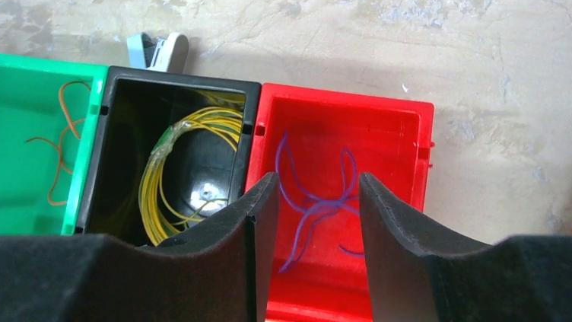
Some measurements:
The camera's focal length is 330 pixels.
What's the approach-axis offset to the black bin at column 150, row 97 from the fingertips?

12.6cm

lateral delta fingertips to the green bin at column 30, row 78

left 23.7cm

How far should the end effector advance along its axis to be level with the green bin at column 30, row 78?

12.7cm

Does the end effector need a leftward or rightward shift to align with the black bin at column 150, row 97?

left

